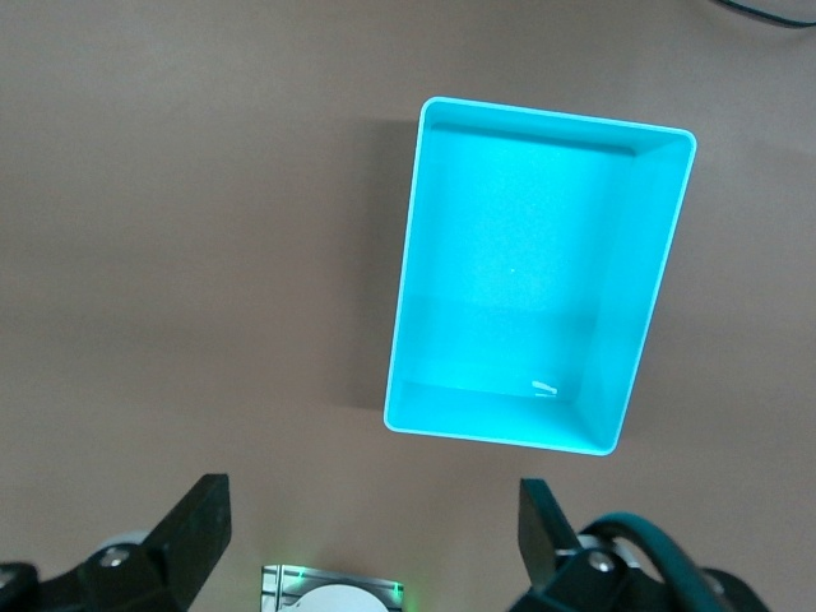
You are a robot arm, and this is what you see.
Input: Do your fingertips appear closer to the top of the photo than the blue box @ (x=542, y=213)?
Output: No
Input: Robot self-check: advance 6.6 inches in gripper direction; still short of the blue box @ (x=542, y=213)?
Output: Yes
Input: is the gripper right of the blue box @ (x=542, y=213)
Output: No
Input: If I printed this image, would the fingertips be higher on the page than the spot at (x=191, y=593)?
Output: Yes
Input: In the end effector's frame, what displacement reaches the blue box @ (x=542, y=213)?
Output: 6.3 inches right, 4.7 inches up, 15.5 inches forward
